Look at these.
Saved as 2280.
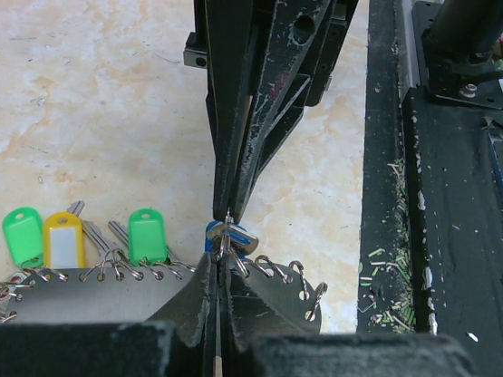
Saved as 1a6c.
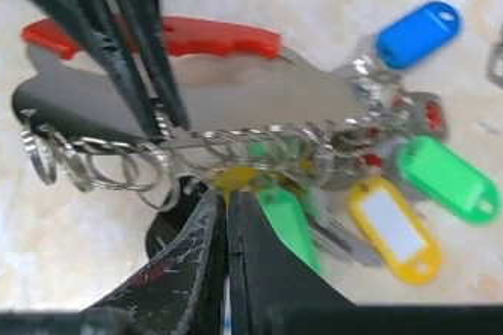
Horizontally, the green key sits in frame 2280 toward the left.
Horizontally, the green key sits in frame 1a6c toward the right.
